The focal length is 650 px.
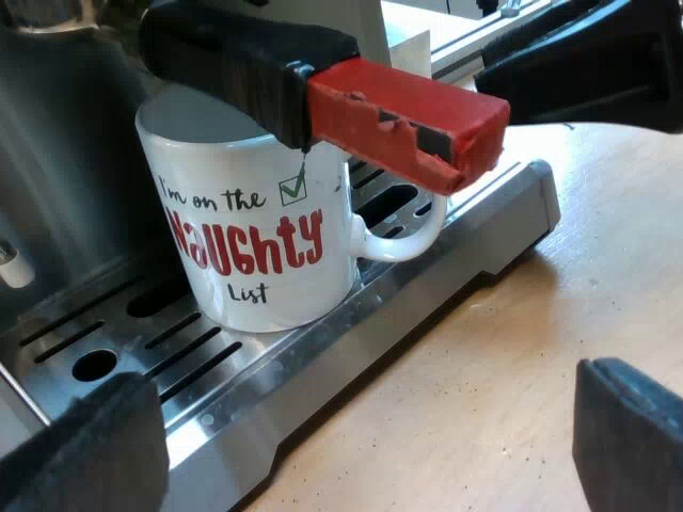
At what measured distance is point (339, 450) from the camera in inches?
11.99

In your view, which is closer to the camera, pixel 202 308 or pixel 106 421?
pixel 106 421

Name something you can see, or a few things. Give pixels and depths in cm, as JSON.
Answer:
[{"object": "mug", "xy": [256, 224], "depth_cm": 25.6}, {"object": "table", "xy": [555, 320], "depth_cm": 35.8}]

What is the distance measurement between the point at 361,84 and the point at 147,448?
0.305 ft

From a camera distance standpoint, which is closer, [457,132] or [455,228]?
[457,132]

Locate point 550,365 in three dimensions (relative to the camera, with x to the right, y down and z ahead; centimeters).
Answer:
(10.2, 4.8, 33.3)

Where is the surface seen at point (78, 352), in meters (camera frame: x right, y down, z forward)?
(-0.122, 0.036, 0.293)

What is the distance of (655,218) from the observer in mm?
423

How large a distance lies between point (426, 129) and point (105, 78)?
0.699 ft

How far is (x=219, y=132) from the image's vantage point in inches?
9.58

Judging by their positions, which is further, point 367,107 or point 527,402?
point 527,402

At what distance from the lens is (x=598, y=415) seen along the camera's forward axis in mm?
107

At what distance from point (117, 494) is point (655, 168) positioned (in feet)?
1.513

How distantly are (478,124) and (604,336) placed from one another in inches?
9.67

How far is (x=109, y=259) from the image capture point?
0.337 metres

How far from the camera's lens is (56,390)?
277 mm

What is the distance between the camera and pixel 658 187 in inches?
17.74

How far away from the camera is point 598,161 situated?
0.483 m
